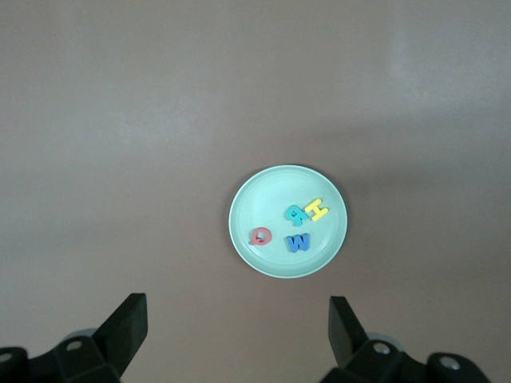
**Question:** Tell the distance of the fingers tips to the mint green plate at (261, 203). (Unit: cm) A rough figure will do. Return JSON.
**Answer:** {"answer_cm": 38}

